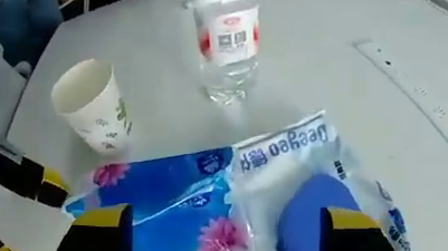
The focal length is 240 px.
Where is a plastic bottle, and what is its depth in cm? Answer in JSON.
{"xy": [226, 8], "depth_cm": 17.2}
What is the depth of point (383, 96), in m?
0.25
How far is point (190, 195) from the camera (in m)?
0.14
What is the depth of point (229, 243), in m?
0.14
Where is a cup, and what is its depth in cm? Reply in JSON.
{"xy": [98, 114], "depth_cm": 17.2}
